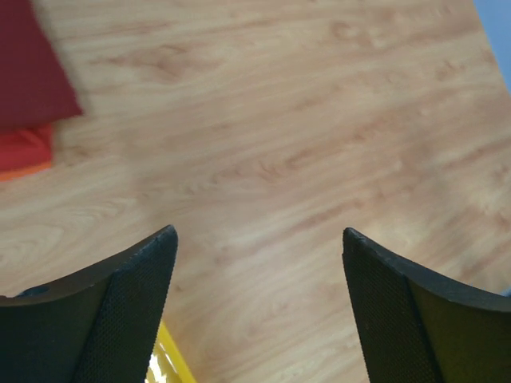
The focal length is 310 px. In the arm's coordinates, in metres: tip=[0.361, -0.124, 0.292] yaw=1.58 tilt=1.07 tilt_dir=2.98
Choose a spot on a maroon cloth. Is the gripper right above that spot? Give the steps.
Maroon cloth: pixel (37, 96)
Spot straight below the gripper: (196, 245)
Error right in the image ≈ -0.173 m
Error up in the image ≈ 0.145 m
Image right, in the arm's axes = (cos(yaw), sin(yaw)) = (cos(1.58), sin(1.58)) = (-0.009, 1.000)
Image up, in the arm's axes = (-sin(yaw), cos(yaw)) = (-1.000, -0.009)
Move = error right * image right + error up * image up = -0.173 * (-0.009, 1.000) + 0.145 * (-1.000, -0.009) = (-0.143, -0.174) m
New position = tip + move = (0.361, -0.124) + (-0.143, -0.174) = (0.218, -0.298) m
Length of the move = sqrt((-0.143)^2 + (-0.174)^2) = 0.225 m
Lined up (within 0.02 m)? 0.225 >= 0.02, so no
